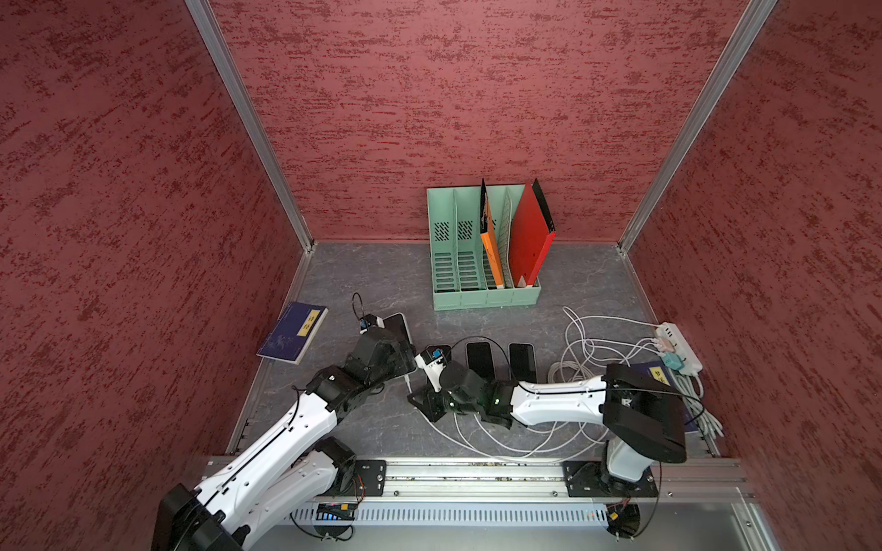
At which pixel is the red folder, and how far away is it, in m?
(529, 253), 0.925 m
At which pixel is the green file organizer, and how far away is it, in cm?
(463, 278), 112.8 cm
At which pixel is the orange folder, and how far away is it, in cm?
(487, 232), 82.9 cm
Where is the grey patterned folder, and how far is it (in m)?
(506, 207), 1.049 m
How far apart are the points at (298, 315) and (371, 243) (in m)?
0.36
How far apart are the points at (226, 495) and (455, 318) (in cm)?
69.6
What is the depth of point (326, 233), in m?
1.24
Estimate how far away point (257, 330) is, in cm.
96.3
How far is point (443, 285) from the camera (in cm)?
110.7
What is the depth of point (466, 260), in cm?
118.0
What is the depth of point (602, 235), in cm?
125.2
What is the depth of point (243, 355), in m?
0.90
